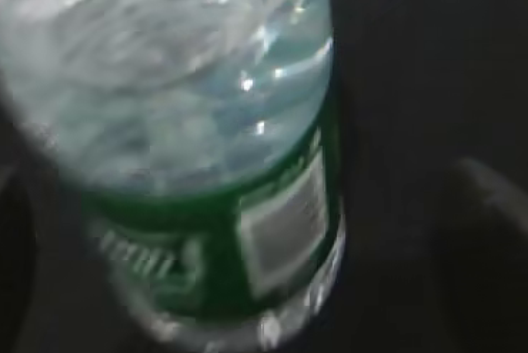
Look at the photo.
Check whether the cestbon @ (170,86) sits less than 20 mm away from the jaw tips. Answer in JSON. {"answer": false}
